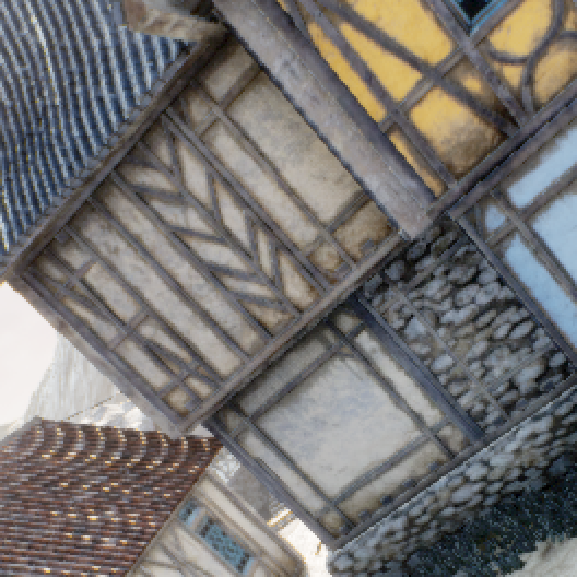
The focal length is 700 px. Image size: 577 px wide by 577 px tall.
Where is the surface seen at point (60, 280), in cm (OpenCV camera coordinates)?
(-288, 1, 989)

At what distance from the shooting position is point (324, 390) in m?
9.95

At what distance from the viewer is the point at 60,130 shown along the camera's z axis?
31.2 feet

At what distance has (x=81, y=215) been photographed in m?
9.56

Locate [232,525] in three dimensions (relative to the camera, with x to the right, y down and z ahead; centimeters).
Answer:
(-111, 473, 1362)

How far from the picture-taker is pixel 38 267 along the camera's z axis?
9920mm

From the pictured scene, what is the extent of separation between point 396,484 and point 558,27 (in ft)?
20.7

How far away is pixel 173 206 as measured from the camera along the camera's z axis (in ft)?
30.2

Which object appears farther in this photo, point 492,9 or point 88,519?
point 88,519

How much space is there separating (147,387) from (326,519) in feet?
10.9

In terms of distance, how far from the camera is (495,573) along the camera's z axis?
27.3 ft

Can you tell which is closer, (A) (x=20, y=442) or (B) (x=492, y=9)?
(B) (x=492, y=9)

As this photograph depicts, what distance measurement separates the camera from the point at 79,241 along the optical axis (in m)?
9.62

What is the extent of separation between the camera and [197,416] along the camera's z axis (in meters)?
9.85

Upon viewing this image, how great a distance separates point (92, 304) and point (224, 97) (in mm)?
3214

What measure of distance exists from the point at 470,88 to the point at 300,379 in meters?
4.60

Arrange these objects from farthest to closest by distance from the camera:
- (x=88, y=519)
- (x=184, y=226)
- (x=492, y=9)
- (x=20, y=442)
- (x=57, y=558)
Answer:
(x=20, y=442)
(x=88, y=519)
(x=57, y=558)
(x=184, y=226)
(x=492, y=9)

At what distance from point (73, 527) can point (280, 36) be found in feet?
28.8

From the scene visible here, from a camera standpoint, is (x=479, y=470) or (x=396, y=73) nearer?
(x=396, y=73)

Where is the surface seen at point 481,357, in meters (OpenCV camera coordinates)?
(2.62, 0.94, 9.21)

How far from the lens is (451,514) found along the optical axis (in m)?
9.68

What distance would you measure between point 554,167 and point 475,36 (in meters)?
1.42

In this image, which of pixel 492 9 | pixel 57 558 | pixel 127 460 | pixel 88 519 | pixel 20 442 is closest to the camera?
pixel 492 9
